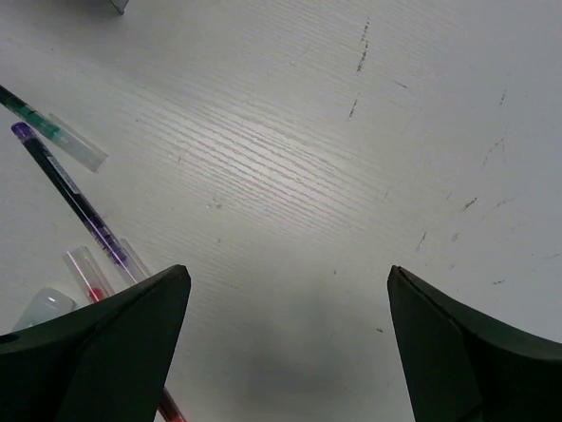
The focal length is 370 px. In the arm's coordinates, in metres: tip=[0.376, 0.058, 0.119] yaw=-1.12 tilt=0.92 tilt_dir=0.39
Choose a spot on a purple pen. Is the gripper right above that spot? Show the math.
Purple pen: pixel (41, 154)
Where the gripper would land: (284, 263)
Error right in the image ≈ -0.159 m
Error up in the image ≈ 0.070 m
Image right, in the arm's axes = (cos(yaw), sin(yaw)) = (cos(-1.12), sin(-1.12)) = (0.436, -0.900)
Image up, in the arm's axes = (-sin(yaw), cos(yaw)) = (0.900, 0.436)
Move = error right × image right + error up × image up = -0.159 × (0.436, -0.900) + 0.070 × (0.900, 0.436) = (-0.006, 0.174) m
Goal = tip + move = (0.376, 0.058) + (-0.006, 0.174) = (0.370, 0.232) m
Distance to move = √((-0.006)² + 0.174²) = 0.174 m
Lined up (within 0.02 m)? 0.174 ≥ 0.02, so no
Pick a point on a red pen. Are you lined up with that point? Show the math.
Red pen: pixel (81, 263)
Where the gripper would land: (284, 263)
Error right in the image ≈ -0.135 m
Error up in the image ≈ -0.001 m
Image right, in the arm's axes = (cos(yaw), sin(yaw)) = (cos(-1.12), sin(-1.12)) = (0.436, -0.900)
Image up, in the arm's axes = (-sin(yaw), cos(yaw)) = (0.900, 0.436)
Move = error right × image right + error up × image up = -0.135 × (0.436, -0.900) + (-0.001) × (0.900, 0.436) = (-0.060, 0.121) m
Goal = tip + move = (0.376, 0.058) + (-0.060, 0.121) = (0.316, 0.179) m
Distance to move = √((-0.060)² + 0.121²) = 0.135 m
Lined up (within 0.02 m)? 0.135 ≥ 0.02, so no
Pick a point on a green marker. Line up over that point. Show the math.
Green marker: pixel (53, 130)
Where the gripper would land: (284, 263)
Error right in the image ≈ -0.151 m
Error up in the image ≈ 0.087 m
Image right, in the arm's axes = (cos(yaw), sin(yaw)) = (cos(-1.12), sin(-1.12)) = (0.436, -0.900)
Image up, in the arm's axes = (-sin(yaw), cos(yaw)) = (0.900, 0.436)
Move = error right × image right + error up × image up = -0.151 × (0.436, -0.900) + 0.087 × (0.900, 0.436) = (0.012, 0.174) m
Goal = tip + move = (0.376, 0.058) + (0.012, 0.174) = (0.388, 0.232) m
Distance to move = √(0.012² + 0.174²) = 0.174 m
Lined up to begin with (within 0.02 m)? 0.174 ≥ 0.02, so no
